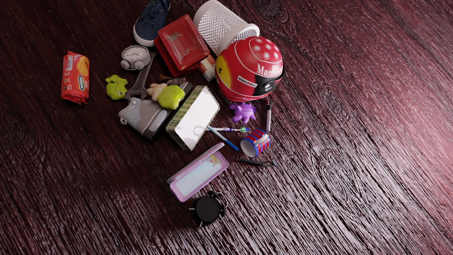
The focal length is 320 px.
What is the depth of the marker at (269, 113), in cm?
124.5
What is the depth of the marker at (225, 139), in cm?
112.7
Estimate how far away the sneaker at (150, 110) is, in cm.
107.0
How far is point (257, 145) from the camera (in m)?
1.083
